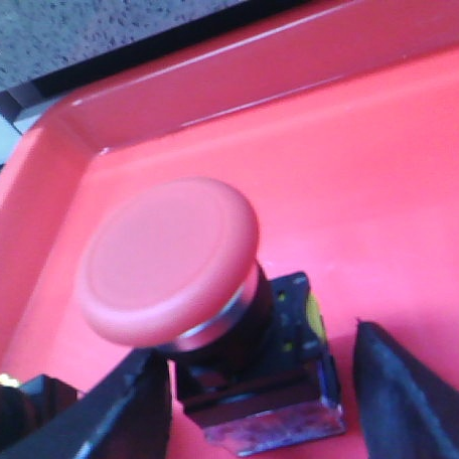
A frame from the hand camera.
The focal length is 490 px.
Prompt: If we only count the gripper's forward direction, how far is the red tray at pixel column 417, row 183 from the fingertips (cm)? Round it. Number only.
Response: 8

Prompt: In a straight line, how far is the red button at pixel column 166, row 261 from the fingertips (cm)? Round it. Number only.
Response: 4

Prompt: sideways + vertical offset from gripper axis to the red tray
(Unit: cm) Round it. Number only. Positive means right and up.
Response: [6, 2]

